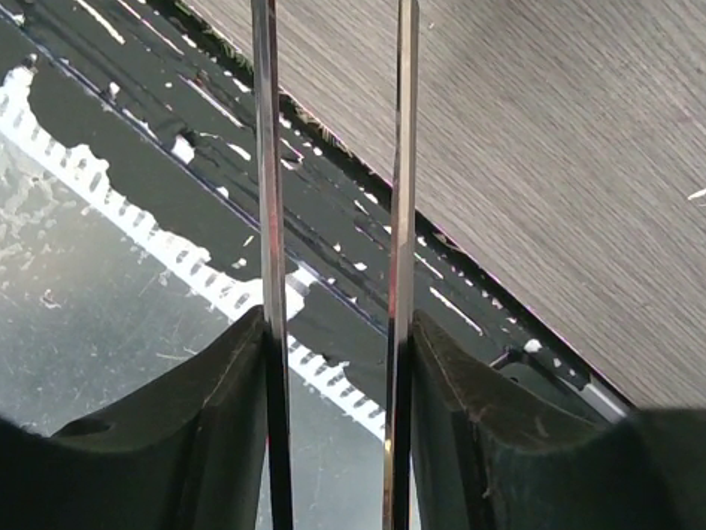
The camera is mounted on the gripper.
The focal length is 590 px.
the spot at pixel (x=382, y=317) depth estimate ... 33.4 centimeters
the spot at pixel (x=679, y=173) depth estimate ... 25.4 centimeters
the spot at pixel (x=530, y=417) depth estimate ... 7.9 centimeters
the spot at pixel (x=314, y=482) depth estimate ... 42.0 centimeters
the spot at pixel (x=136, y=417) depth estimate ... 7.8 centimeters
